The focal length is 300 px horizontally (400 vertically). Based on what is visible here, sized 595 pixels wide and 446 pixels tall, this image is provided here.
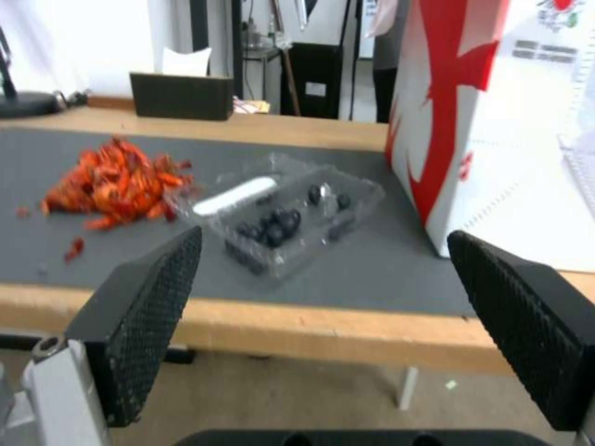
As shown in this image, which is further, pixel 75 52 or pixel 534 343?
pixel 75 52

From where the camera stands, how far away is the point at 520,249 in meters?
0.32

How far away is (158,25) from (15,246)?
661 mm

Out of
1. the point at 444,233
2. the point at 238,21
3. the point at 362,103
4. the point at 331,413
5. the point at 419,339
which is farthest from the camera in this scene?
the point at 362,103

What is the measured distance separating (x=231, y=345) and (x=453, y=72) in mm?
290

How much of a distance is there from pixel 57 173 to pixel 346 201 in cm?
42.1

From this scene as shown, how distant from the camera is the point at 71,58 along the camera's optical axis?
2.629ft

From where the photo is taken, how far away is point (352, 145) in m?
0.65

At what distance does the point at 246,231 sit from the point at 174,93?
1.760ft

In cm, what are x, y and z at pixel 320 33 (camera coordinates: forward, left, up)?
(257.4, -17.7, 123.0)

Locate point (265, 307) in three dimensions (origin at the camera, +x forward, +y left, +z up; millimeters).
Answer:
(255, 29, -53)

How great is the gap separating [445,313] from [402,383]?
2.930ft

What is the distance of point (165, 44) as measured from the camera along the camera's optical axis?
84.0cm

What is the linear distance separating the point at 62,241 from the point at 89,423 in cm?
32.4

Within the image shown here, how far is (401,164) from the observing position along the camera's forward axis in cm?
45.2

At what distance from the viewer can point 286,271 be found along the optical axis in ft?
0.97

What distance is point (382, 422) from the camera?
1.02 m

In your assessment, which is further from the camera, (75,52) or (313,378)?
(313,378)

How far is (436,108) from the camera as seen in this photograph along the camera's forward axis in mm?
333

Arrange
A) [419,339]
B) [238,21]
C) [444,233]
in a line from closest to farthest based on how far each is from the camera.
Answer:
[419,339]
[444,233]
[238,21]

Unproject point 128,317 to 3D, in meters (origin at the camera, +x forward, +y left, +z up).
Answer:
(0.073, 0.042, -0.017)

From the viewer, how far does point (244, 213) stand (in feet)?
1.20

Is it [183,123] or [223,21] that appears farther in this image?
[223,21]
